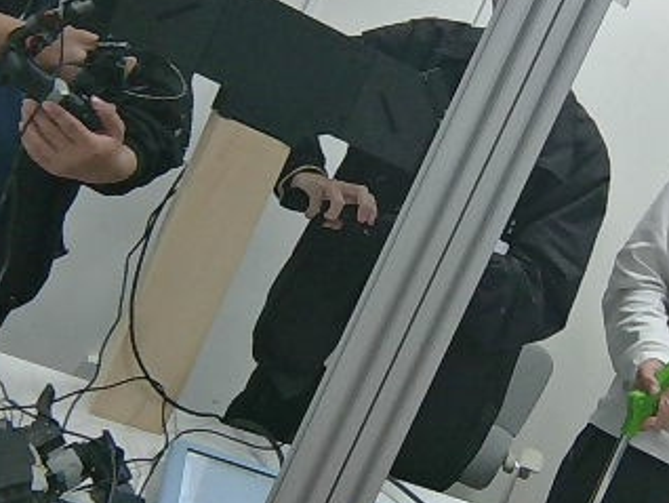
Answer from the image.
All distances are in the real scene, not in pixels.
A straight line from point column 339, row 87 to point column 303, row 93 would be 0.045 m long.
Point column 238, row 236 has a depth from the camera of 1.222 m.
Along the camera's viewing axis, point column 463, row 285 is 0.638 m out.
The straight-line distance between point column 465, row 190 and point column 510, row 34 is 0.102 m.
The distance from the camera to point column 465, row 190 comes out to 0.625 m.
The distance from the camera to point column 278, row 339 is 1.527 m.
